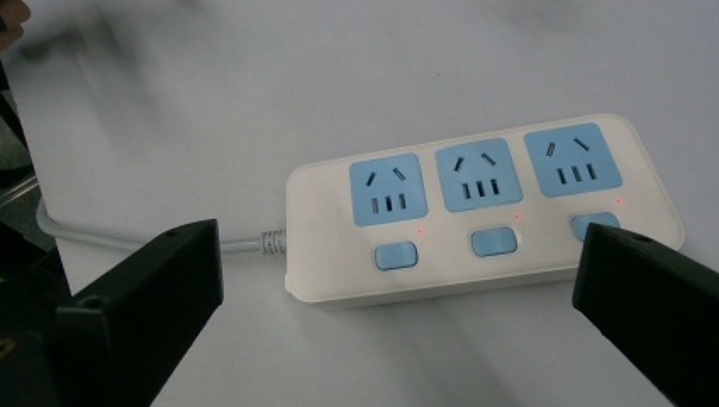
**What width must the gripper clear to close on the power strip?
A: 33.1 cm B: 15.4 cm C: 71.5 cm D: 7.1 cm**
D

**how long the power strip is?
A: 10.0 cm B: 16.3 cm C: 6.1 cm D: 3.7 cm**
B

